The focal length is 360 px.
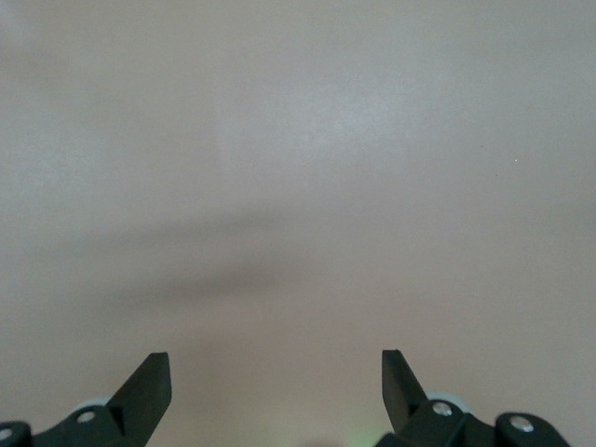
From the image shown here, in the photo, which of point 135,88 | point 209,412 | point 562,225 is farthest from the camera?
point 209,412

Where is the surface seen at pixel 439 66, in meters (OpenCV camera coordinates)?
(0.224, -0.256, 0.578)

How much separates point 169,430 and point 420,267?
22.46 inches

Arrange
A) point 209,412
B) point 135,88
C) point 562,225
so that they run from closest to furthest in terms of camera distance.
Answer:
point 135,88 < point 562,225 < point 209,412

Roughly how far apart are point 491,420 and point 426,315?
0.853 feet

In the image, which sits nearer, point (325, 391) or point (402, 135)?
point (402, 135)

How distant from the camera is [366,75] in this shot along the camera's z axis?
579 millimetres

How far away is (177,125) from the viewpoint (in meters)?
0.588

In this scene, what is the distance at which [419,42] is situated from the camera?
22.45 inches

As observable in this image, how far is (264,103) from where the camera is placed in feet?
1.918

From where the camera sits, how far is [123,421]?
0.120 m

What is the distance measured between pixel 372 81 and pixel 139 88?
0.377 meters

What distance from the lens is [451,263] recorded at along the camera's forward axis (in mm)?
639

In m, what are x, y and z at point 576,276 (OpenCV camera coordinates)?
(0.501, 0.093, 0.646)

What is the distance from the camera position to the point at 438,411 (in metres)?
0.105

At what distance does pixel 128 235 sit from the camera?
62.2 centimetres

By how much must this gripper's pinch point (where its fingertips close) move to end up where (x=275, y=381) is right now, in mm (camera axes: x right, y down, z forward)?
(-36, 234, 510)

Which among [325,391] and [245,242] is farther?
[325,391]

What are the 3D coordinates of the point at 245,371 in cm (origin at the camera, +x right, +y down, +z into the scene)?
(-10.2, 27.2, 66.9)

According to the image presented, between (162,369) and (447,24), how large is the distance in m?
0.633

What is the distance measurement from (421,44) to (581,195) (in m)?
0.381

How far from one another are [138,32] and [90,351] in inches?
22.08

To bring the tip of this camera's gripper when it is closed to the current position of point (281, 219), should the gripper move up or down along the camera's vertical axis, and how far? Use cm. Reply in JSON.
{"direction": "up", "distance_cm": 6.9}

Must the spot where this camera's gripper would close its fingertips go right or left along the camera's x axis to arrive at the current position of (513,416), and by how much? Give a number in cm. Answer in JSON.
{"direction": "right", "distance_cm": 7.1}

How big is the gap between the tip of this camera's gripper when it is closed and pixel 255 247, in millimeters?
471

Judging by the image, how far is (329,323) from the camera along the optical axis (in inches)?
25.81

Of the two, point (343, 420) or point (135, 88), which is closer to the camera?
point (135, 88)
